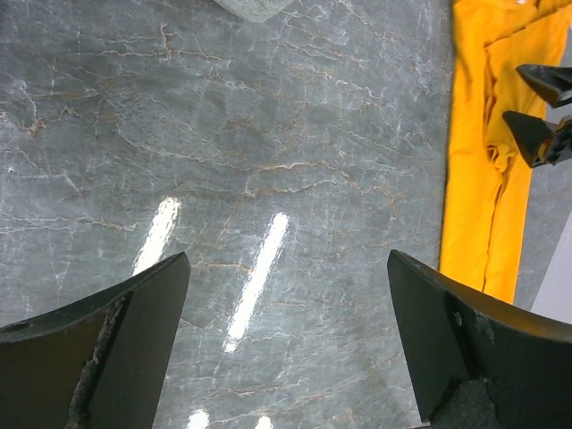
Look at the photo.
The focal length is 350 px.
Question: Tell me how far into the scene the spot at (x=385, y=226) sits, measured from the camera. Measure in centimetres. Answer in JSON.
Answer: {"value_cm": 39.9}

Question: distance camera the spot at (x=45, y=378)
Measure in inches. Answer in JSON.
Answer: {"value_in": 2.5}

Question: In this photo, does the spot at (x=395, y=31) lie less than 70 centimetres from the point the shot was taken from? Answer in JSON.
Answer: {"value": true}

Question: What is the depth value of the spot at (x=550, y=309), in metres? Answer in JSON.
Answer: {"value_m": 0.783}

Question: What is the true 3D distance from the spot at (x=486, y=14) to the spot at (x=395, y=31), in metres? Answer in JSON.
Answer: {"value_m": 0.151}

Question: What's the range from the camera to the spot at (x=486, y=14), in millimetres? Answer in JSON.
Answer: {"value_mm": 402}

